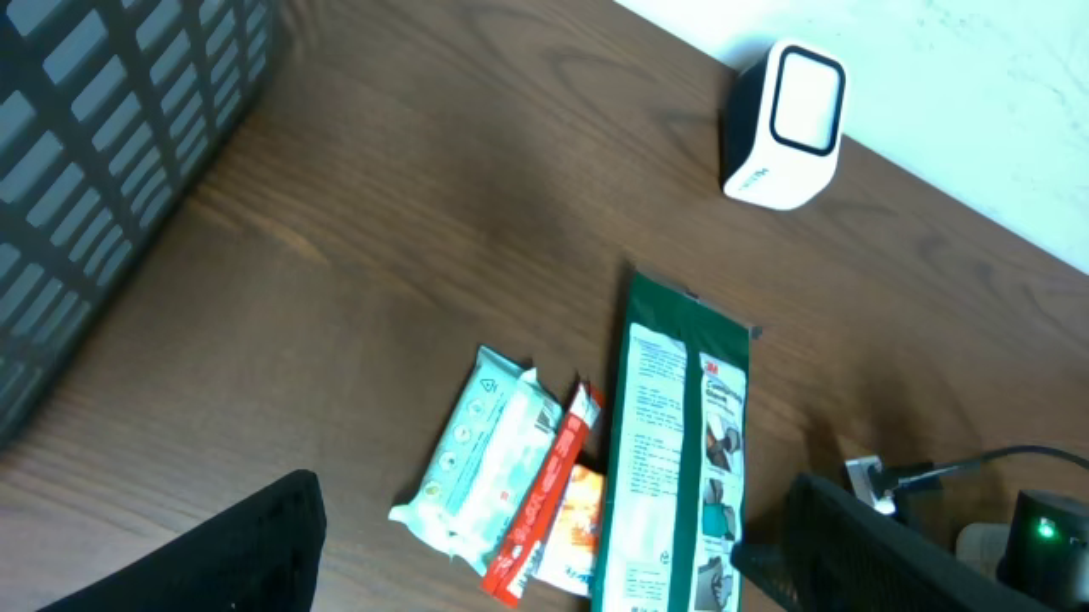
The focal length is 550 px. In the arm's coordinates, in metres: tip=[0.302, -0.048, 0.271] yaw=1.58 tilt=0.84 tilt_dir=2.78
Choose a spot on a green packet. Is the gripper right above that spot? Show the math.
Green packet: at (674, 483)
Spot straight below the gripper: (378, 485)
Gap right in the picture: about 0.193 m
Gap up in the picture: about 0.003 m
Picture right, in the arm's axes = (cos(yaw), sin(yaw)) = (cos(1.58), sin(1.58)) = (-0.009, 1.000)
Picture up, in the arm's axes = (-sin(yaw), cos(yaw)) = (-1.000, -0.009)
Move = gap right * picture right + gap up * picture up = 0.193 * (-0.009, 1.000) + 0.003 * (-1.000, -0.009) = (-0.005, 0.193) m
Goal = tip + move = (0.302, -0.048) + (-0.005, 0.193) = (0.297, 0.145) m
Length of the move = sqrt((-0.005)^2 + 0.193^2) = 0.193 m
Lined up (within 0.02 m)? 0.193 >= 0.02, so no
